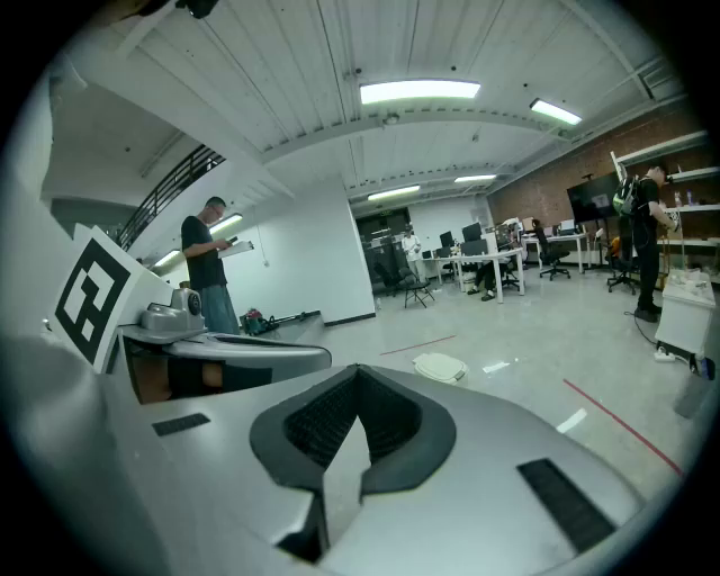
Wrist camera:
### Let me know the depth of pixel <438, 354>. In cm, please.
around 91.0 centimeters

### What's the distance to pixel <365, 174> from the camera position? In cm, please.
around 311.6 centimeters

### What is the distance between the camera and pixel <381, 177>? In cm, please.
around 335.5 centimeters

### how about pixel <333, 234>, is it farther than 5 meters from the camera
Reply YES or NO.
NO

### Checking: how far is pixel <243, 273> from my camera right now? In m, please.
around 3.254 meters

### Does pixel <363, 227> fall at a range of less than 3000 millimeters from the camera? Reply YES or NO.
NO

